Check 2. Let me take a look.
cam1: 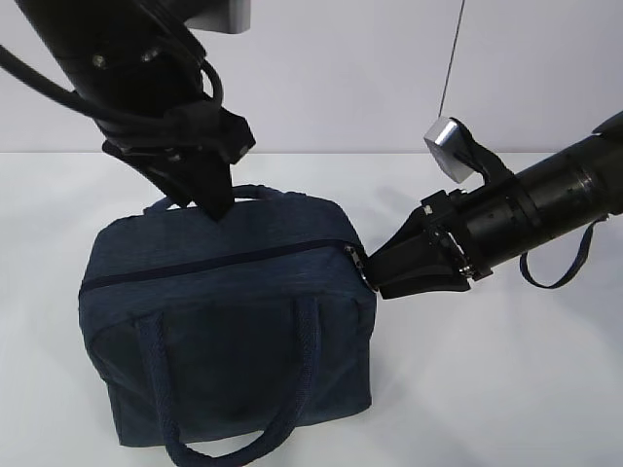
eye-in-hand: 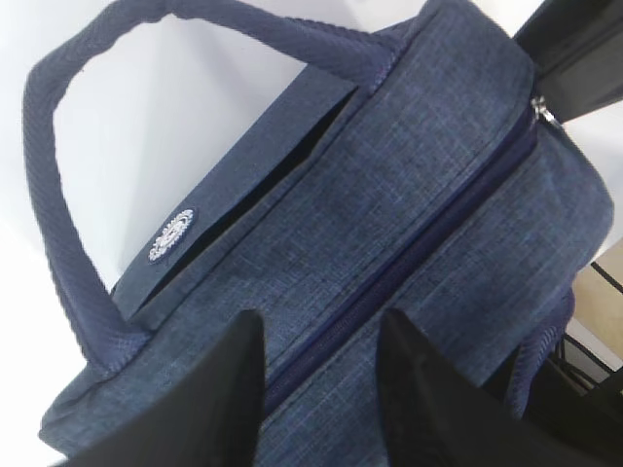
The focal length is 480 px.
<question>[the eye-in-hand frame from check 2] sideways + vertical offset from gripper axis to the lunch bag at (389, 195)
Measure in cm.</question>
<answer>right: 2.3; up: 2.6</answer>
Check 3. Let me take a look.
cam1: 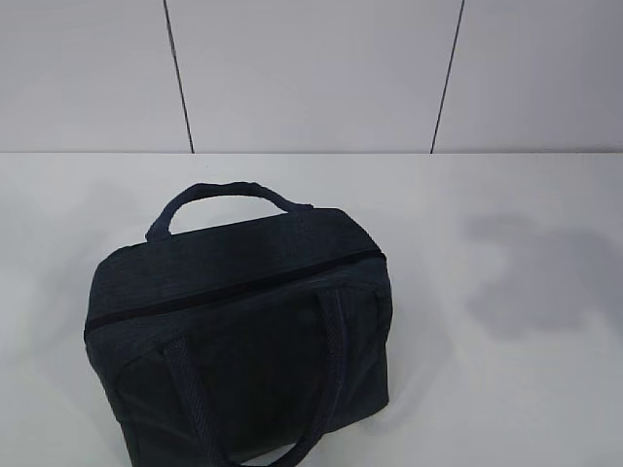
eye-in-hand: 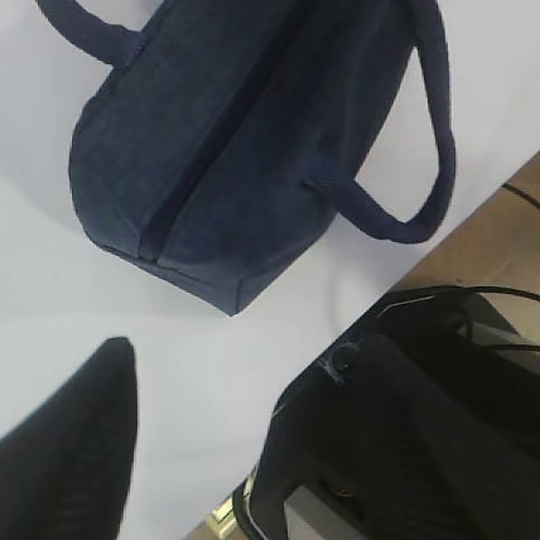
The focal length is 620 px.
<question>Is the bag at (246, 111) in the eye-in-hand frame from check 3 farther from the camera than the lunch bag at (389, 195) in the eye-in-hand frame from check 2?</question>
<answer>yes</answer>
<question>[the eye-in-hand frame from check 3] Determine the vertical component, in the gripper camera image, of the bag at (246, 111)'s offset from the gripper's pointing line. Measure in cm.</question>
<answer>up: 1.9</answer>
